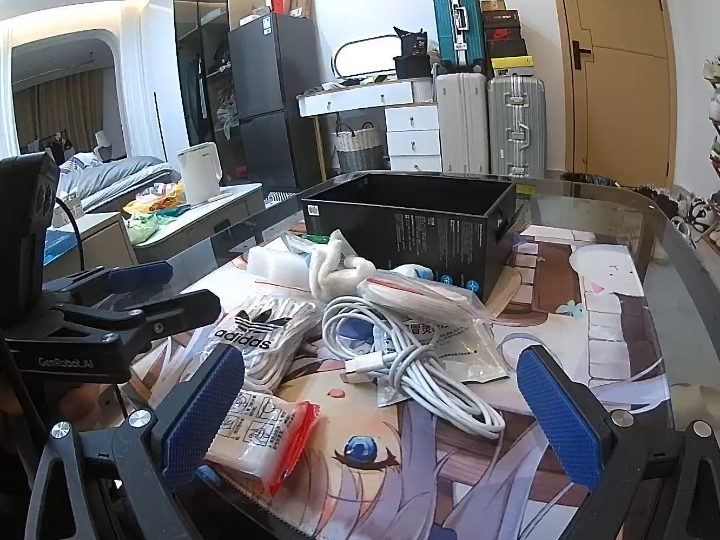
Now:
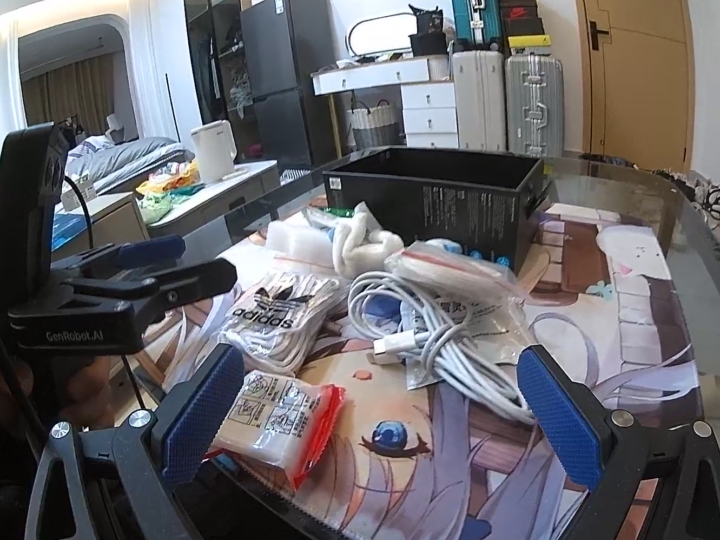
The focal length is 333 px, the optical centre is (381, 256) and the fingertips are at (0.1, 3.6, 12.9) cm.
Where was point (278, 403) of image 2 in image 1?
[256, 417]
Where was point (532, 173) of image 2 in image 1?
[502, 198]
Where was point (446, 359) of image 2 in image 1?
[412, 378]
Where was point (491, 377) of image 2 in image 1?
[458, 395]
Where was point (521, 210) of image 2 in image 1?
[490, 234]
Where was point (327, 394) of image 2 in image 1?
[301, 410]
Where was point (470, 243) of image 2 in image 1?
[441, 267]
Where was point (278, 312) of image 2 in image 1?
[257, 333]
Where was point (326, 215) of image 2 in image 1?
[304, 241]
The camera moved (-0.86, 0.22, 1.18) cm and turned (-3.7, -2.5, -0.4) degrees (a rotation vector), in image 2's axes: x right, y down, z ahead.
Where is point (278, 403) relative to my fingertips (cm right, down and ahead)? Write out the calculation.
Match in image 1: (256, 417)
Lens distortion: too large to triangulate
Estimated depth ≈ 14.1 cm
Right of the camera ≈ -4.9 cm
Down from the camera ≈ 6.9 cm
Offset = (right, down, depth) − fingertips = (-4.9, 6.9, 14.1) − (0.1, 3.6, 12.9) = (-5.0, 3.3, 1.2) cm
Would the fingertips close on that exact spot? no
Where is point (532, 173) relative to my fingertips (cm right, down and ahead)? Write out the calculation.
Match in image 1: (502, 198)
Lens distortion: too large to triangulate
Estimated depth ≈ 23.5 cm
Right of the camera ≈ 11.7 cm
Down from the camera ≈ -6.4 cm
Offset = (right, down, depth) − fingertips = (11.7, -6.4, 23.5) − (0.1, 3.6, 12.9) = (11.6, -10.0, 10.6) cm
Would the fingertips close on that exact spot? no
